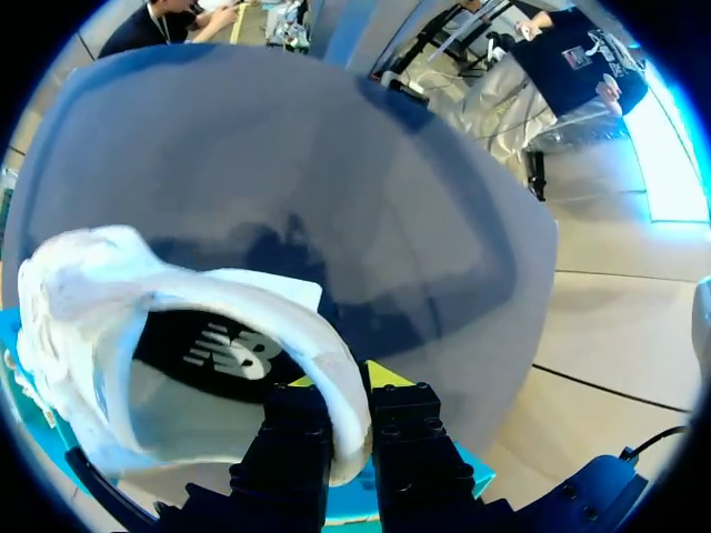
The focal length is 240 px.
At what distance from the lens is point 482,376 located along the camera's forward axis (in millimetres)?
412

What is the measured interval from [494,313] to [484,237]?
15.7 centimetres

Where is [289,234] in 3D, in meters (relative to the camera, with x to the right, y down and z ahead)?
(-0.080, -0.046, 0.284)

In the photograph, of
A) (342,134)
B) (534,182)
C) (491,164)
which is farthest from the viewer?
(534,182)

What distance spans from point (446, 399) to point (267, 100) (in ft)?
1.958

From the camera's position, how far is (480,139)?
1.166 metres

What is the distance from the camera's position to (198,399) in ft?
0.804

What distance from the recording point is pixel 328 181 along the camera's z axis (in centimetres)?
29.7

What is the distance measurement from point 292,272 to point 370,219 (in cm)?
12.7

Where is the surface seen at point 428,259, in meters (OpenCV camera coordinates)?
(0.115, -0.019, 0.349)

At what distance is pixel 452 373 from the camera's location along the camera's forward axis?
380mm

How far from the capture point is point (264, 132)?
266 mm

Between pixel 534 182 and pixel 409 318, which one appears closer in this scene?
pixel 409 318

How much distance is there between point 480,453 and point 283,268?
72.7 centimetres

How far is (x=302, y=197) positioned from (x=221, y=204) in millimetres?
107

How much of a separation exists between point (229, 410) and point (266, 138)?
0.386 metres

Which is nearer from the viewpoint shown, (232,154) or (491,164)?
(232,154)

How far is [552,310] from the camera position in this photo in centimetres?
115.1

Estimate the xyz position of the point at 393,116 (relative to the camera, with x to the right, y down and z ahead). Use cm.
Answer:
(6.7, -25.9, 32.5)

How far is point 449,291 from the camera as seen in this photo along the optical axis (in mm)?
366

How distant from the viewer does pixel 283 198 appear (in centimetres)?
28.0

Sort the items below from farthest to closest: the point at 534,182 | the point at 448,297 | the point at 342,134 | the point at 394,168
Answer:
1. the point at 534,182
2. the point at 448,297
3. the point at 394,168
4. the point at 342,134
